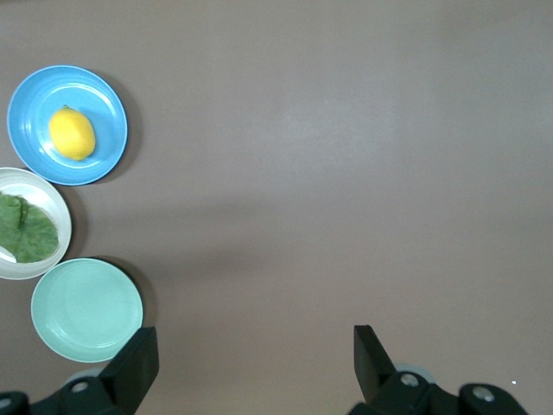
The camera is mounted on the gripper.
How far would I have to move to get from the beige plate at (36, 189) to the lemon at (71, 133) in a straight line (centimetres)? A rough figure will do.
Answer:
14cm
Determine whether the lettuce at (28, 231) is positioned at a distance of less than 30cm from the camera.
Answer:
no
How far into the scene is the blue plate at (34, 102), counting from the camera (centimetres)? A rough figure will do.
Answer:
56cm
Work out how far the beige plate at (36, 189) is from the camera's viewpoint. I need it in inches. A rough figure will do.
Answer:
23in
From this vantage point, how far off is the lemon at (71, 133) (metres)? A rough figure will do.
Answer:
0.53m
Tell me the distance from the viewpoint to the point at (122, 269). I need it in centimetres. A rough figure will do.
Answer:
62cm
